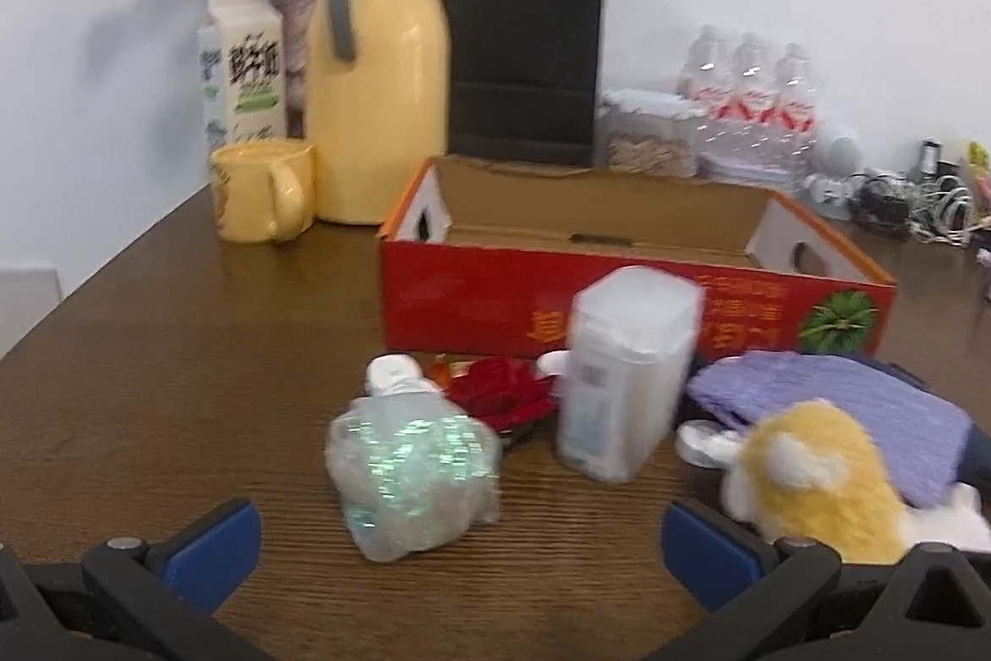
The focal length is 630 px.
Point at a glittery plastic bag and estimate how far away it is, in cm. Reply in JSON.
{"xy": [413, 469], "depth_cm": 22.0}
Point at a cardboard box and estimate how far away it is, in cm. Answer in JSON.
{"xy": [488, 247], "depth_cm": 31.9}
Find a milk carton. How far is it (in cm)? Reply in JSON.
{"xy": [243, 33], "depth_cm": 57.2}
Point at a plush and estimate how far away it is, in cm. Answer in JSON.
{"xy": [807, 472], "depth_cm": 19.2}
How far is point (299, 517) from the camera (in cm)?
26.0
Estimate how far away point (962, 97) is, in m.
0.711
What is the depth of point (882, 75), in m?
0.717
